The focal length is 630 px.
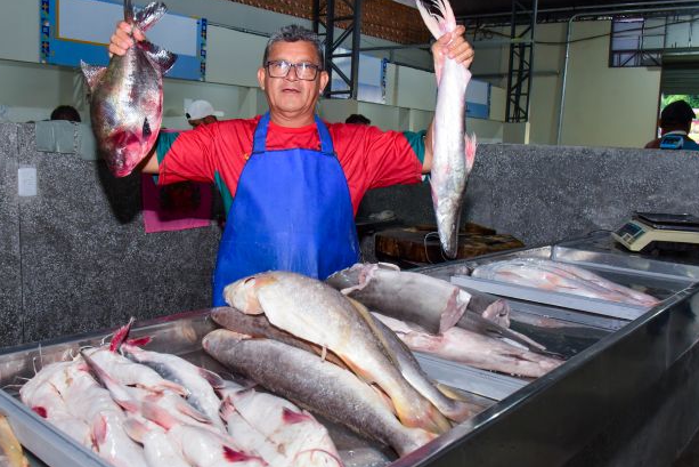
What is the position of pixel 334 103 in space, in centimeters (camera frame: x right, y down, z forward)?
(-28, -237, 1146)

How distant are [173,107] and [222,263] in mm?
6962

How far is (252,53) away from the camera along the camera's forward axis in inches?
391

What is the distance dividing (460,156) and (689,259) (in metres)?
1.68

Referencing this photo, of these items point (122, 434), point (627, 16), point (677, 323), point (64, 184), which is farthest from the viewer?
point (627, 16)

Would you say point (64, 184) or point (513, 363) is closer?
point (513, 363)

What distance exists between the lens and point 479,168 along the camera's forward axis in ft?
16.3

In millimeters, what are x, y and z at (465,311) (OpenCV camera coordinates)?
(348, 232, 1940)

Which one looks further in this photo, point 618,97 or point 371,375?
point 618,97

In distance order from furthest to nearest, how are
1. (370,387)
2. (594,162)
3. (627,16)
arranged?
1. (627,16)
2. (594,162)
3. (370,387)

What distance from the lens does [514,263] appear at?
265 cm

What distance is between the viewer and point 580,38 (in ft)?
60.2

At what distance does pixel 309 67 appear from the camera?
2338 mm

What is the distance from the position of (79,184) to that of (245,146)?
1027mm

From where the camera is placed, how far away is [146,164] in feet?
7.79

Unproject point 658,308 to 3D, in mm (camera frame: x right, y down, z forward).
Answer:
(961, 233, 2048)

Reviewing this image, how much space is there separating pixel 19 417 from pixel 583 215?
4.00 m

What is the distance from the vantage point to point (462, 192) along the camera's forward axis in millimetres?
2125

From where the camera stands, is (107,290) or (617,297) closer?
(617,297)

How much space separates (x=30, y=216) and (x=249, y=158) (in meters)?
1.16

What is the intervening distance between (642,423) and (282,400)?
194cm

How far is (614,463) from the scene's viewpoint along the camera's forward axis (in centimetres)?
244

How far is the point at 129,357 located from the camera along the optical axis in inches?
55.4
